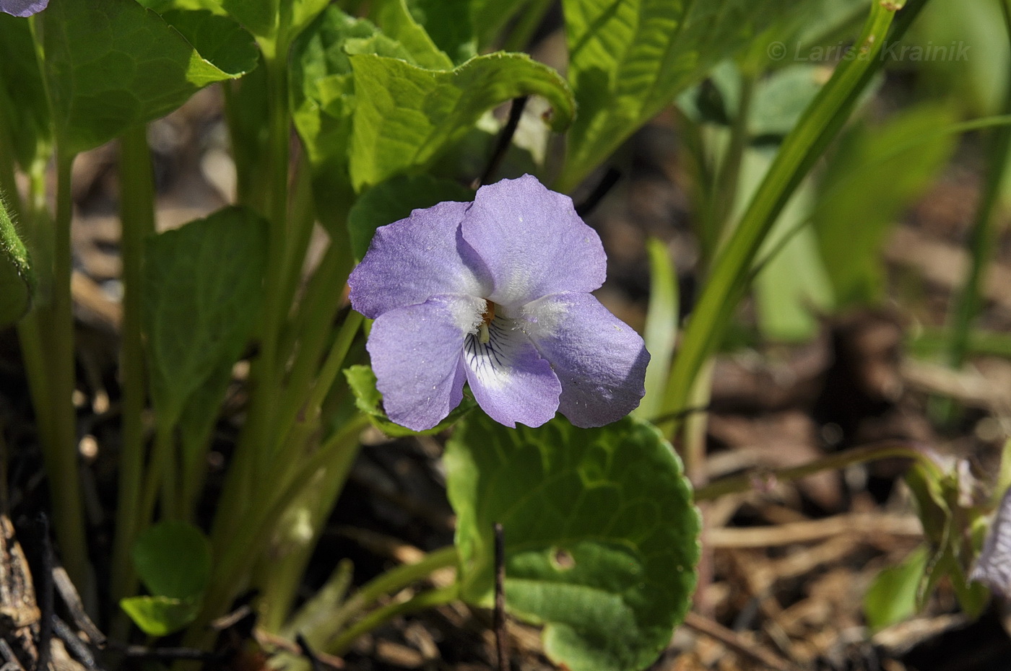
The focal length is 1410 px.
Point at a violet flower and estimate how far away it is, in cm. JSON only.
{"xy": [495, 312], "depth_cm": 11.0}
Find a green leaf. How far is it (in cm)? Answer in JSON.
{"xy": [436, 108], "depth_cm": 11.1}
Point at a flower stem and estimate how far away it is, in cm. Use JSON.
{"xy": [133, 348], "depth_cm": 12.9}
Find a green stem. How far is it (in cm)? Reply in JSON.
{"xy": [273, 303], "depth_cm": 12.4}
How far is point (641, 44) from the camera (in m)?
0.123
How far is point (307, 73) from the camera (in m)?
0.117
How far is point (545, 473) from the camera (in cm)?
12.8
